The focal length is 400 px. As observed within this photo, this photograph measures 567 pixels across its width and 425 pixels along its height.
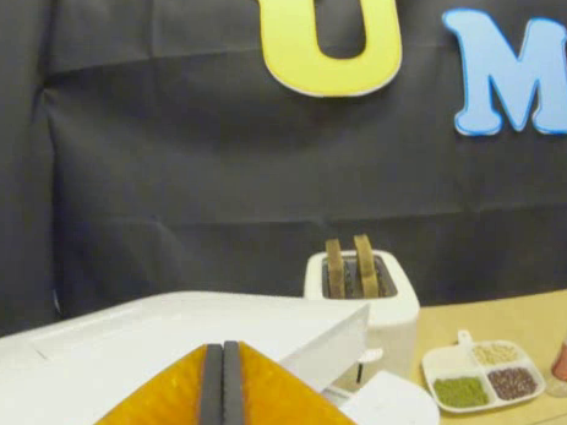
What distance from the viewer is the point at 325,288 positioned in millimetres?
531

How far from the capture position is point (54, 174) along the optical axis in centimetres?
85.5

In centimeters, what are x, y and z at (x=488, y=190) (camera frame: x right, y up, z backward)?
(44.2, 4.4, -75.9)

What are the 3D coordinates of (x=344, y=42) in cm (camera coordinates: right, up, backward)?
(14.1, 40.2, -74.8)

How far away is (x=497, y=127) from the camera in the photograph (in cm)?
74.6

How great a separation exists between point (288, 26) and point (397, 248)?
0.579 meters

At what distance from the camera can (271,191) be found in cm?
80.7

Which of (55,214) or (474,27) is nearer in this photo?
(474,27)

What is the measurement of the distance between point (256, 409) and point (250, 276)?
29.13 inches

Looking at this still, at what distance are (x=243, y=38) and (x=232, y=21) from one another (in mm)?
55

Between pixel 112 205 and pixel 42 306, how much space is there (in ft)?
1.162

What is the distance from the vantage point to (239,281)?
0.841 meters

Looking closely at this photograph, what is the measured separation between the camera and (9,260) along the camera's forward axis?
0.722 meters

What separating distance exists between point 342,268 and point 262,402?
0.443 m

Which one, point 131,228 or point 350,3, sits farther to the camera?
point 131,228

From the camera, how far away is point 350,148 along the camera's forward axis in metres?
0.781

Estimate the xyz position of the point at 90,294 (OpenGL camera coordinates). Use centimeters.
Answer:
(-48.1, -24.8, -88.6)

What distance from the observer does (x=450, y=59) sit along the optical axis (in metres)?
0.724

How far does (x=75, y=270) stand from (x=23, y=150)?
36.7 centimetres

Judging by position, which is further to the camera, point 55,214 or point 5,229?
point 55,214

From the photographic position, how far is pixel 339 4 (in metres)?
0.733
